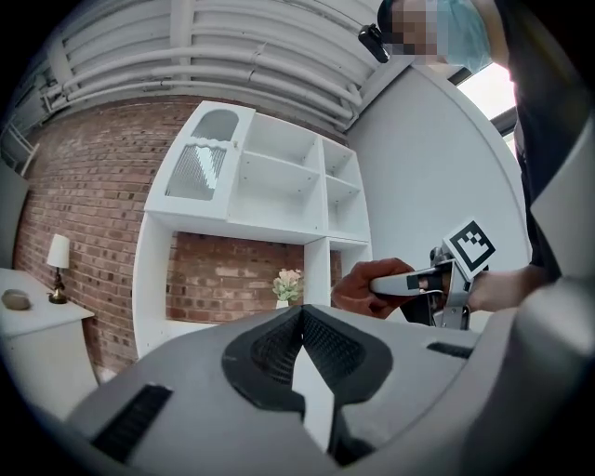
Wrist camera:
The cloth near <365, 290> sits 8 in from the camera.
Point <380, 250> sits 39 in from the camera.
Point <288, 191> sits 33 in from the camera.
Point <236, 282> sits 27 in from the camera.
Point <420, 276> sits 6 in from the camera.
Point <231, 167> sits 19 in from the camera.
